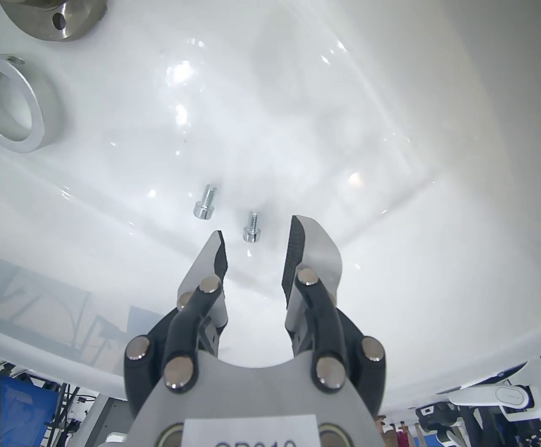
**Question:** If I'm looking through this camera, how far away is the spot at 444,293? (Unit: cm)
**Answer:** Approximately 21.2 centimeters.

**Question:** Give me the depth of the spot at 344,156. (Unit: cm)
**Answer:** Roughly 12.8 centimeters.

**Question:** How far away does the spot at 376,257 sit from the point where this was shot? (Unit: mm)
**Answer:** Depth: 181 millimeters.

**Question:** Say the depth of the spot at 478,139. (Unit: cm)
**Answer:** Around 11.7 centimeters.

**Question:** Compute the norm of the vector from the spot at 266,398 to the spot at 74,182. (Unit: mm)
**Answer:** It comes to 178 millimeters.

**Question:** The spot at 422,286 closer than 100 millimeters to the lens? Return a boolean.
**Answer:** false

